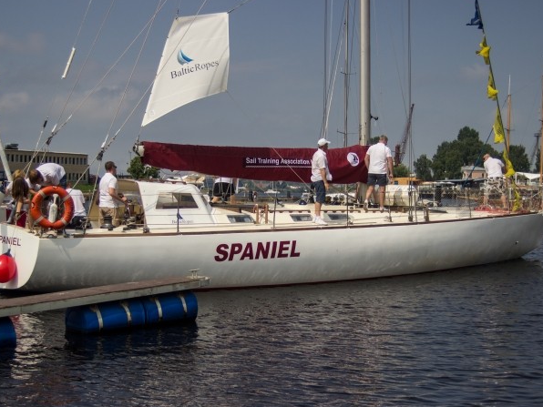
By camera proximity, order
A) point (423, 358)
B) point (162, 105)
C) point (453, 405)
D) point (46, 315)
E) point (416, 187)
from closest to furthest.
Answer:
point (453, 405) → point (423, 358) → point (46, 315) → point (162, 105) → point (416, 187)

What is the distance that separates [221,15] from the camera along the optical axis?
17.1m

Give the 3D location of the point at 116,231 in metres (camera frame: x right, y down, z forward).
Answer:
(-3.26, 0.59, 15.28)

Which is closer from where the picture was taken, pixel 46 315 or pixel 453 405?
pixel 453 405

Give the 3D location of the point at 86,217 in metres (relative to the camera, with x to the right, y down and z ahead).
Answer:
(-4.07, 0.30, 15.96)

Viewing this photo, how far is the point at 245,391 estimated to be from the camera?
964cm

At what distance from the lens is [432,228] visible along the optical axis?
59.6 ft

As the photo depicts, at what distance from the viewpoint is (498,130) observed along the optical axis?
70.1 ft

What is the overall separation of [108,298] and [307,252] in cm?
557

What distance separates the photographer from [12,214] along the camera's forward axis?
1563 centimetres

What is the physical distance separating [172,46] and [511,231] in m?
10.5

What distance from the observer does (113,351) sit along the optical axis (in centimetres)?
1152

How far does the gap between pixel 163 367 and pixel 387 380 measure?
128 inches

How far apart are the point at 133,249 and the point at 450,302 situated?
669 cm

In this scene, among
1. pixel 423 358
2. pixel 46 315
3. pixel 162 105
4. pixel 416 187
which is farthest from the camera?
pixel 416 187

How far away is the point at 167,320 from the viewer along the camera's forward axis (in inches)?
518

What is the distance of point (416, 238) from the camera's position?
59.0ft

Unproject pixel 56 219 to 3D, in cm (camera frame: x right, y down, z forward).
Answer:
(-425, 32, 1438)

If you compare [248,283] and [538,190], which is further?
[538,190]

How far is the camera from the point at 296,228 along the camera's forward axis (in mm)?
16437

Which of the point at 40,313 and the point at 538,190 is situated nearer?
the point at 40,313

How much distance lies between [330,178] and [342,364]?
7961 millimetres

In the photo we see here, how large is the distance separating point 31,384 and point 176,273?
5699 mm
